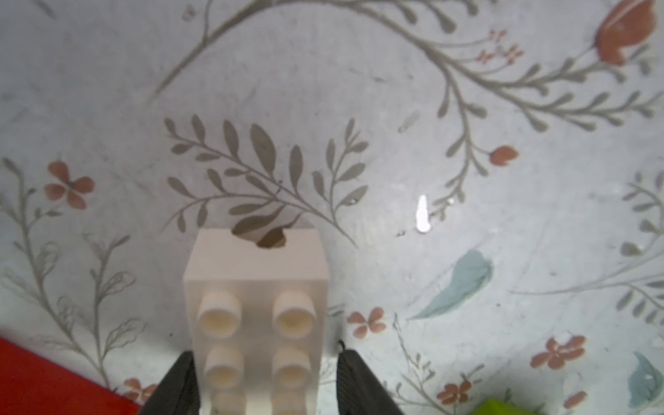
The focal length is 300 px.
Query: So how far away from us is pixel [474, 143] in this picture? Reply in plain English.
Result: 7.6 centimeters, roughly.
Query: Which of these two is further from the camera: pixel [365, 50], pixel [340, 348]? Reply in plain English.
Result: Pixel [340, 348] is farther.
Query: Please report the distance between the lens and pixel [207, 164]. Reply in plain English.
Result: It's 6.6 centimeters away.
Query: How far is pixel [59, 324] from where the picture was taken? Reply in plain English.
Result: The camera is 7.6 centimeters from pixel [59, 324].
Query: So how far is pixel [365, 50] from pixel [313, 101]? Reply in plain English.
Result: That's roughly 1.4 centimeters.
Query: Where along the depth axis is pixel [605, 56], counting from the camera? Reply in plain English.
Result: It's roughly 7.2 centimeters from the lens.
